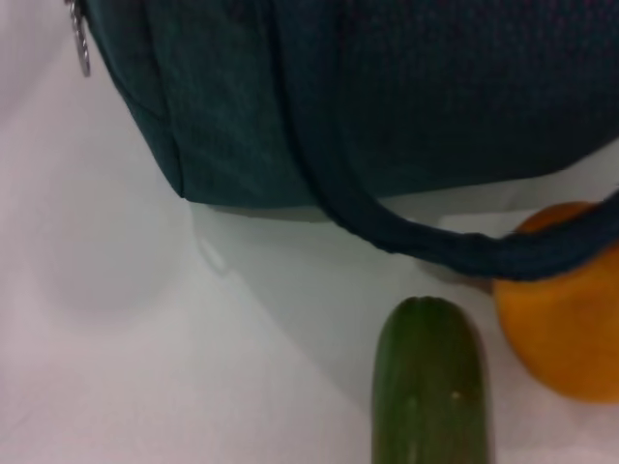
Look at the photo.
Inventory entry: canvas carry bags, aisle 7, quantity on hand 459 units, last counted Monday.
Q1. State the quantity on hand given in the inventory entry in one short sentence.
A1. The quantity on hand is 459 units.

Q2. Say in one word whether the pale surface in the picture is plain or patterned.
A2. Plain

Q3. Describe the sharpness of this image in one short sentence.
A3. The image is soft and somewhat blurry.

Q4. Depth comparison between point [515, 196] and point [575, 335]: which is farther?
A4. point [515, 196]

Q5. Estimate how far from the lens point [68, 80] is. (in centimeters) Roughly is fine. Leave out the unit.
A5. 28

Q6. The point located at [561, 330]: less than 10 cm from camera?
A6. No

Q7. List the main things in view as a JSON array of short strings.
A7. ["dark teal bag with a strap", "green cucumber-like vegetable", "round orange object", "pale surface"]

